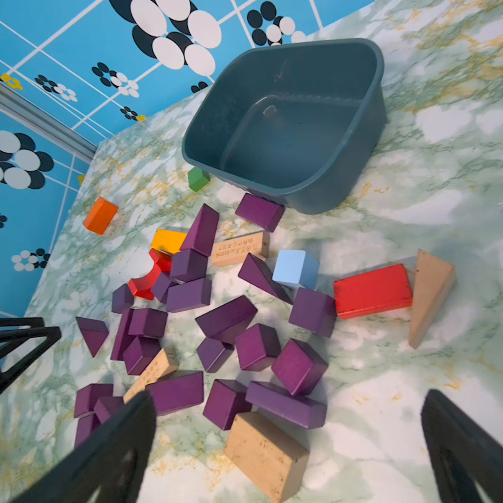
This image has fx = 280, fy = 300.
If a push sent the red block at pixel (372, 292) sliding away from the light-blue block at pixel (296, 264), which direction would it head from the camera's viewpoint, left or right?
Right.

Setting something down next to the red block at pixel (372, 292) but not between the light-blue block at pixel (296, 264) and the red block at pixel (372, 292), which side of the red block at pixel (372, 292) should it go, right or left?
Right.

